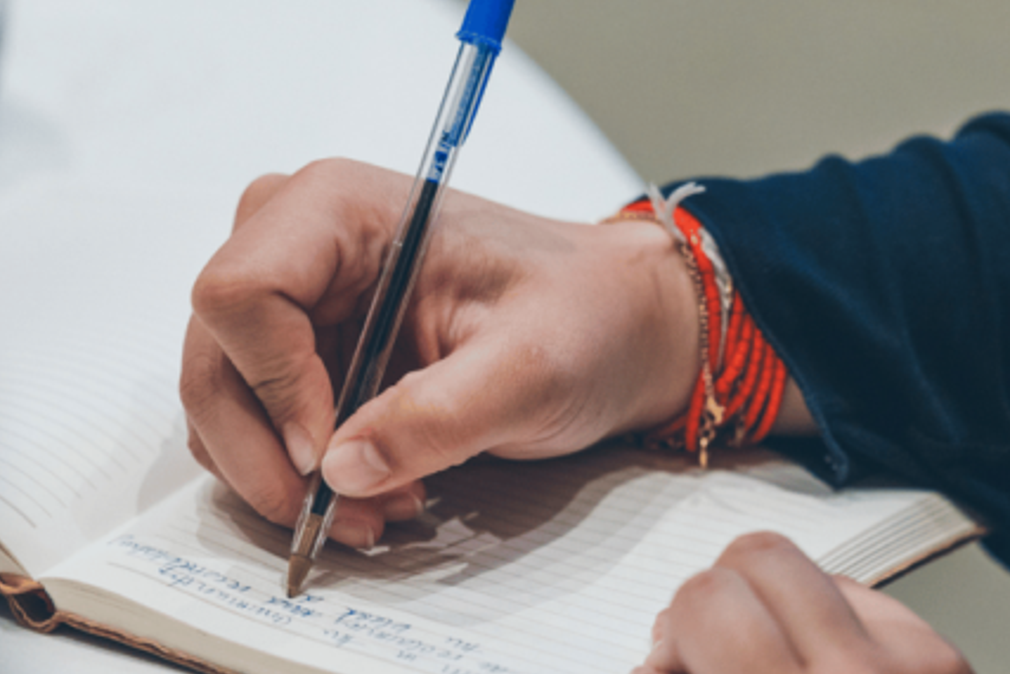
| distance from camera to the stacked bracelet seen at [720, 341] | 27.9 centimetres. |
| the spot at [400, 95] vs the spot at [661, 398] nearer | The spot at [661, 398]. |
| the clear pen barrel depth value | 24.0 centimetres. |
